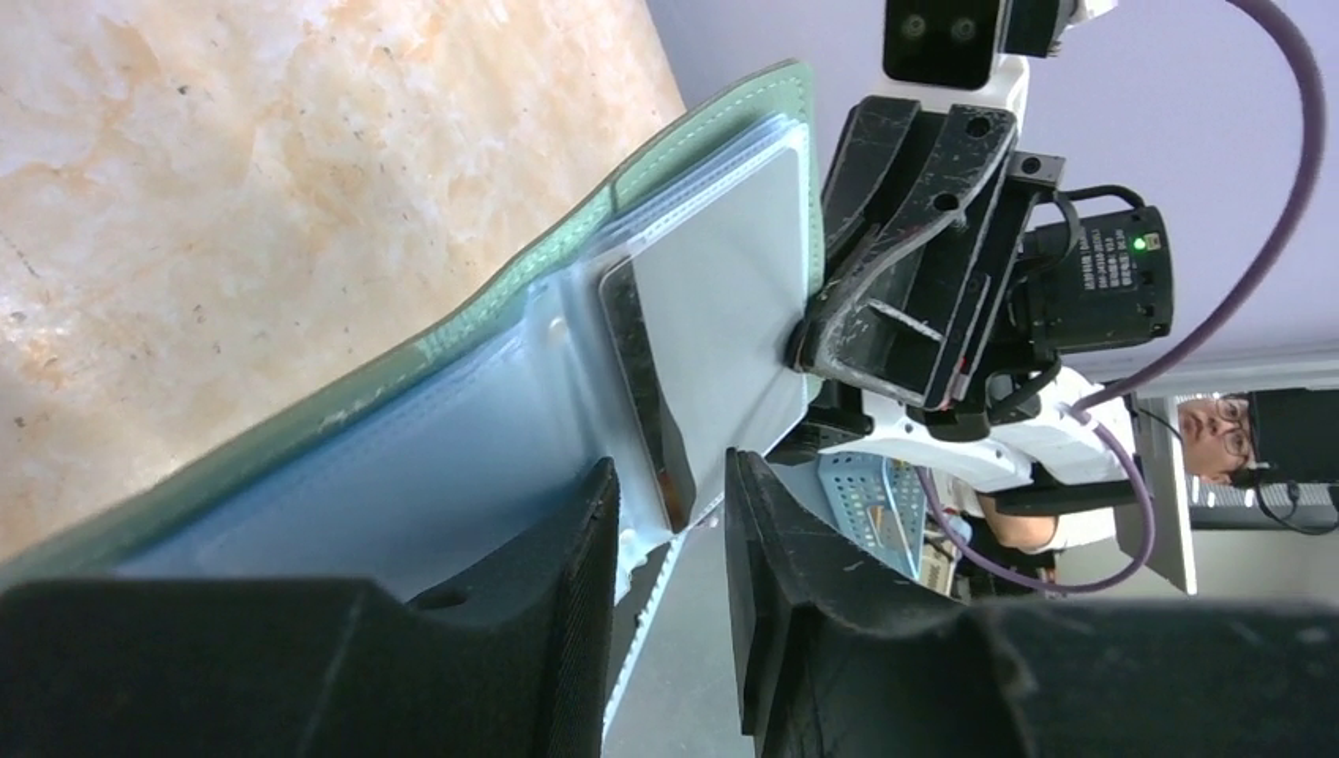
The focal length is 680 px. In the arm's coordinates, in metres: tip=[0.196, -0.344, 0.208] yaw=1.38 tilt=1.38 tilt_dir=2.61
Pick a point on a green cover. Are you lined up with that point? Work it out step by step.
Green cover: pixel (783, 93)
Where the gripper would land if lowered vertically: (213, 514)
Offset right in the picture ≈ -0.019 m (as if seen from straight overhead; perspective puts the point's pixel right of the landing spot)
Offset up in the picture ≈ 0.071 m
Picture right, in the arm's axes = (cos(yaw), sin(yaw)) = (cos(1.38), sin(1.38)) = (0.190, 0.982)
Picture up, in the arm's axes = (-sin(yaw), cos(yaw)) = (-0.982, 0.190)
Move = offset right × picture right + offset up × picture up = -0.019 × (0.190, 0.982) + 0.071 × (-0.982, 0.190) = (-0.073, -0.005) m
Target = tip + move = (0.196, -0.344) + (-0.073, -0.005) = (0.123, -0.349) m
Distance to move = √((-0.073)² + (-0.005)²) = 0.073 m
Lined up (within 0.02 m)? 0.073 ≥ 0.02, so no
